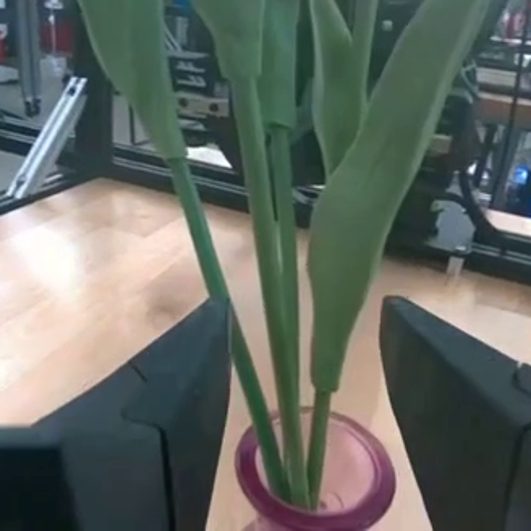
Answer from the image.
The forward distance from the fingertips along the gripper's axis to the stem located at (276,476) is 0.6 centimetres.
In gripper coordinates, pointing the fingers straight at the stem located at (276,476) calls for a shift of 0.7 centimetres left and 4.7 centimetres down.
